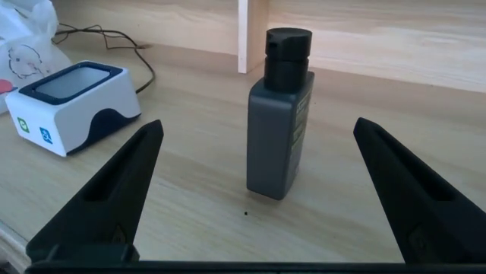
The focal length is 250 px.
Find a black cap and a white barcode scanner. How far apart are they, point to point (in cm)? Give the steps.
Black cap: pixel (288, 57), depth: about 15.4 cm
White barcode scanner: pixel (67, 104), depth: about 24.0 cm
Difference across the image: about 20.0 cm
Depth difference = 24.0 - 15.4 = 8.6 cm
Total distance = sqrt(difference across the image^2 + depth difference^2) = sqrt(20.0^2 + 8.6^2) = 21.8 cm
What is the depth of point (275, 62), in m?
0.16
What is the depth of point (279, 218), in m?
0.20
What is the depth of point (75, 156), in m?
0.26
